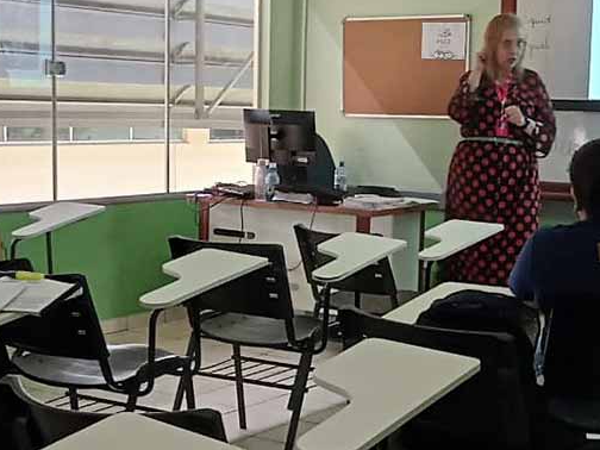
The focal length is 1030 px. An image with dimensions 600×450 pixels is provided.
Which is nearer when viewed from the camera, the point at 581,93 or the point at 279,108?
the point at 581,93

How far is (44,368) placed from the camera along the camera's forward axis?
3.19 metres

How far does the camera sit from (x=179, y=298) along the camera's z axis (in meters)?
2.52

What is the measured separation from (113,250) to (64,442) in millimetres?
4114

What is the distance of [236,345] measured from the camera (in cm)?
358

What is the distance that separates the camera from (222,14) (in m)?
6.15

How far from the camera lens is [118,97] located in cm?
565

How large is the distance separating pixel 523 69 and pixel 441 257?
7.31ft

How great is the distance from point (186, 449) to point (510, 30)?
147 inches

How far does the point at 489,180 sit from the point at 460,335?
9.65ft

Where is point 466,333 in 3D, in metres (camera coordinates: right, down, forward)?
(0.34, 0.22, 2.07)

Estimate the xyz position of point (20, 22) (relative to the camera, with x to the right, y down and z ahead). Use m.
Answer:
(-1.36, -0.99, 5.13)

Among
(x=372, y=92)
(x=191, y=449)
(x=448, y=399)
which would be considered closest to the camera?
(x=191, y=449)

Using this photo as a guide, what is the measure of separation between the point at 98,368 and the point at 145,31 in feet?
9.79

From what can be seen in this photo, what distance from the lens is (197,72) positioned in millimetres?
6043

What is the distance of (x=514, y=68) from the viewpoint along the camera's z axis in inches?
191

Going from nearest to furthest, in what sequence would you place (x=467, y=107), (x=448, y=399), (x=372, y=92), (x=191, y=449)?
(x=191, y=449) < (x=448, y=399) < (x=467, y=107) < (x=372, y=92)

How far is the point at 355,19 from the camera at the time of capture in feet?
20.3

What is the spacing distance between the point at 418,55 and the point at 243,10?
3.71ft

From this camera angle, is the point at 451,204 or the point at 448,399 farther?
the point at 451,204

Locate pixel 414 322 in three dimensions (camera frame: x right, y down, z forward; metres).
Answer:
(0.27, 0.22, 2.36)

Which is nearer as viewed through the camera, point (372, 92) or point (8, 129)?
point (8, 129)

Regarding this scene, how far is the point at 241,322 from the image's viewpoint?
3747mm
